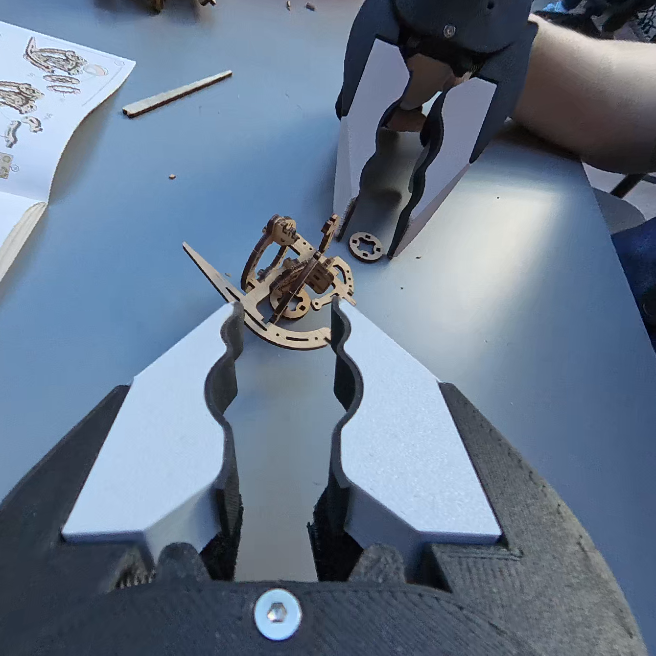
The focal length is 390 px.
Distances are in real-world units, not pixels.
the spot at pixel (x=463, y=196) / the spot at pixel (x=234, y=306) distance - 24.4 cm.
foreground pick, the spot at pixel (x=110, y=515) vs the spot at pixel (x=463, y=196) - The spot at pixel (x=110, y=515).
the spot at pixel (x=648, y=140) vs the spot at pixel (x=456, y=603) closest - The spot at pixel (x=456, y=603).
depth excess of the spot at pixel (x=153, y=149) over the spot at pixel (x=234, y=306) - 11.4 cm.
